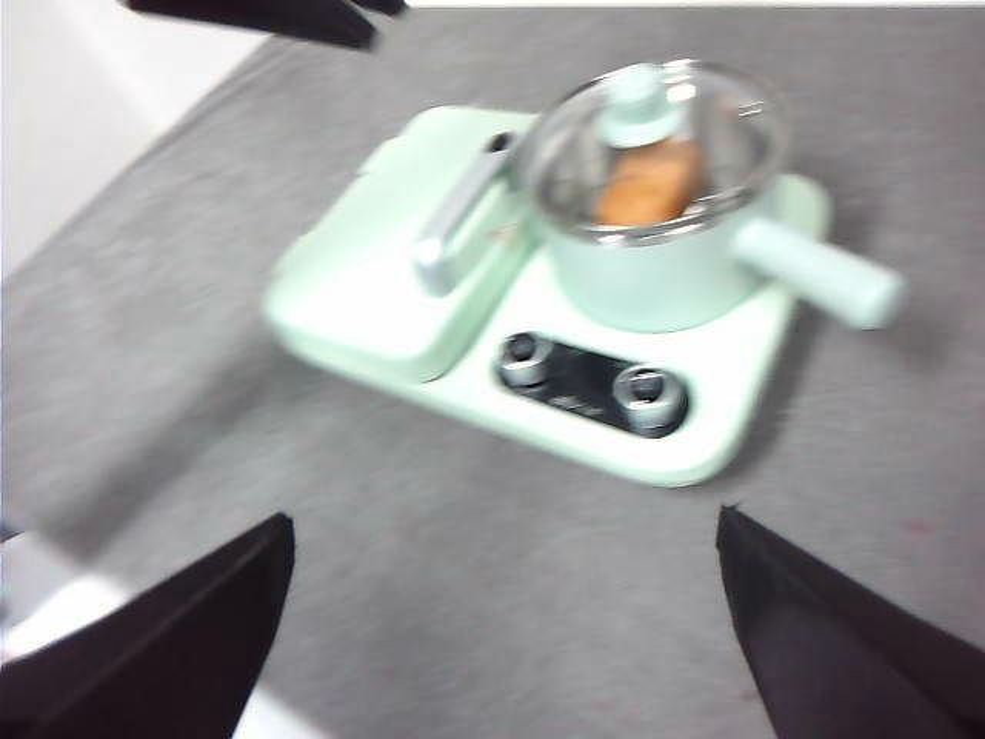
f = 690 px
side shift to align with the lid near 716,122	Right: 12.4 centimetres.
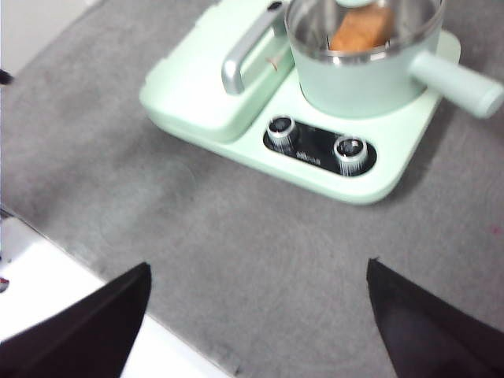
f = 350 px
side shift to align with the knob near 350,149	Right: 9.4 centimetres.
